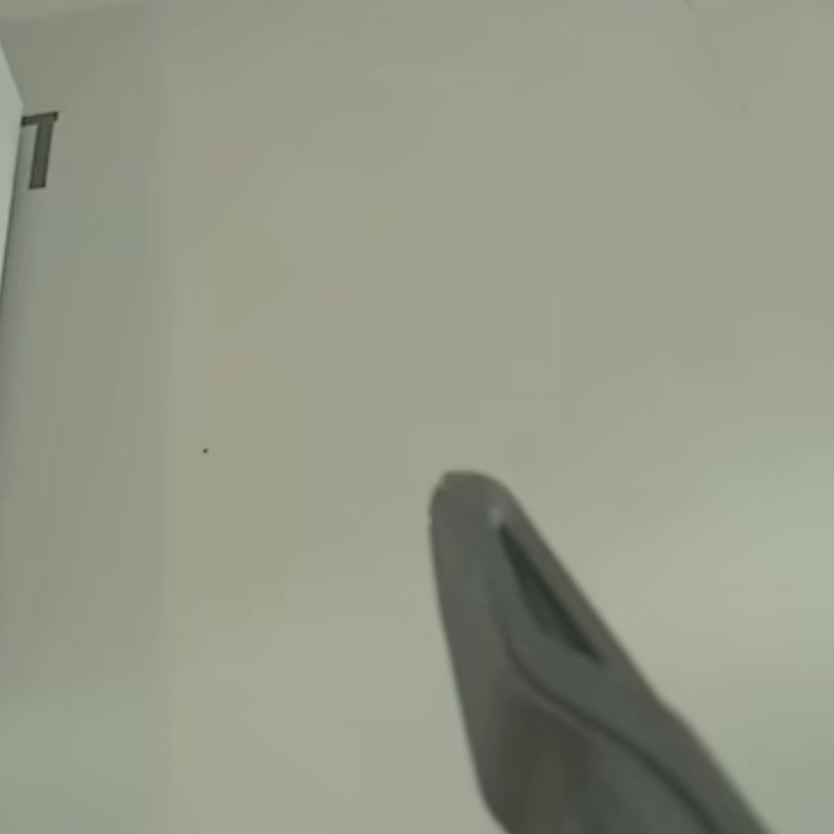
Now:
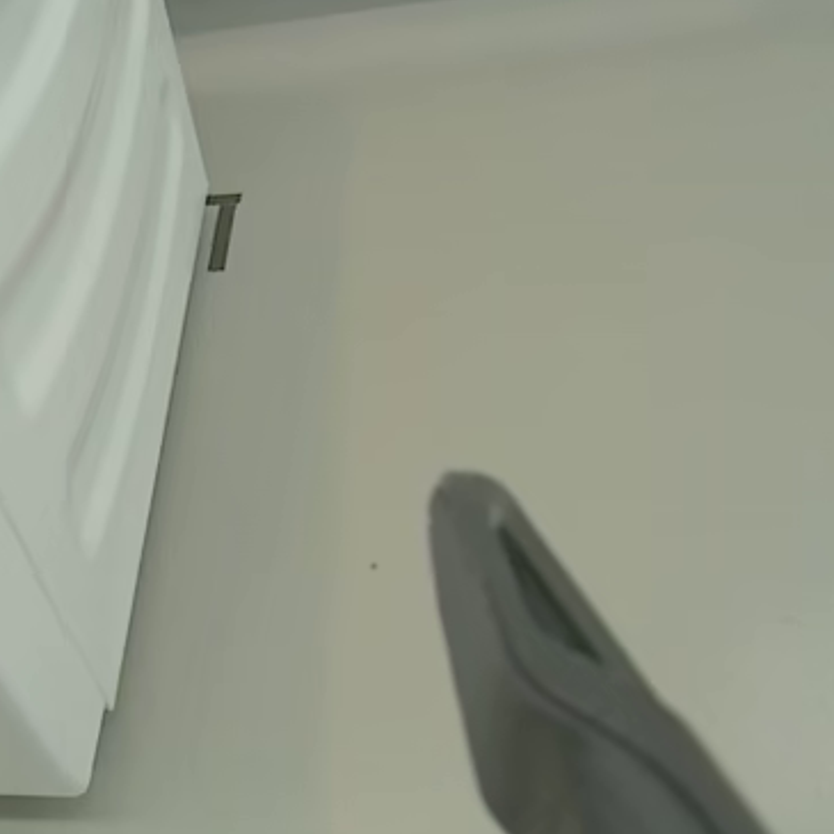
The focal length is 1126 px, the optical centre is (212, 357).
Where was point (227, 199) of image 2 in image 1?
[44, 119]
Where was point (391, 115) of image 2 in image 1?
[202, 23]
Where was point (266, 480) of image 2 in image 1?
[97, 381]
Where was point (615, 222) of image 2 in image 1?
[415, 109]
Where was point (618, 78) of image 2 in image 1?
out of view
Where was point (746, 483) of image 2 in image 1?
[537, 337]
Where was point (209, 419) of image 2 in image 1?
[39, 329]
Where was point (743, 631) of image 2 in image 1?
[538, 469]
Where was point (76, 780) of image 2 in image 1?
out of view
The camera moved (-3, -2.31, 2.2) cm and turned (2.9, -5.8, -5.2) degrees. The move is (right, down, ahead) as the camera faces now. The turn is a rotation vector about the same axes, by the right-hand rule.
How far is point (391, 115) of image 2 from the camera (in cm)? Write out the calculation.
Match in image 1: (202, 23)
Lens distortion: small
Without the rotation = (202, 23) rotated by (-2.9, 5.8, 5.2) degrees = (343, 88)
Parallax in x = 343 - 391 = -48 px
Pixels from centre = 343 - 212 = 131 px
Depth = (focal length * move right - pixels from centre * move ahead) / parallax = (1126 * (-3) - 131 * 2.2) / (-48) = (-3378 - 288.2) / (-48) = -3666.2 / (-48) = 76.4 cm
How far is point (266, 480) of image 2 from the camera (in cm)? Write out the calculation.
Match in image 1: (97, 381)
Lens distortion: small
Without the rotation = (97, 381) rotated by (-2.9, 5.8, 5.2) degrees = (207, 432)
Parallax in x = 207 - 266 = -59 px
Pixels from centre = 207 - 212 = -5 px
Depth = (focal length * move right - pixels from centre * move ahead) / parallax = (1126 * (-3) - (-5) * 2.2) / (-59) = (-3378 - (-11)) / (-59) = -3367 / (-59) = 57.1 cm
